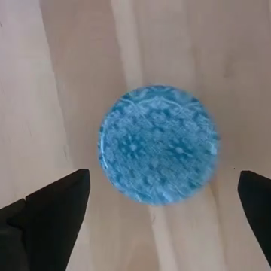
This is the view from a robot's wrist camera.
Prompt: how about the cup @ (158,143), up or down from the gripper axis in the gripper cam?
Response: Up

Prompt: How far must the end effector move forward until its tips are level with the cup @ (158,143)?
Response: 1.5 centimetres

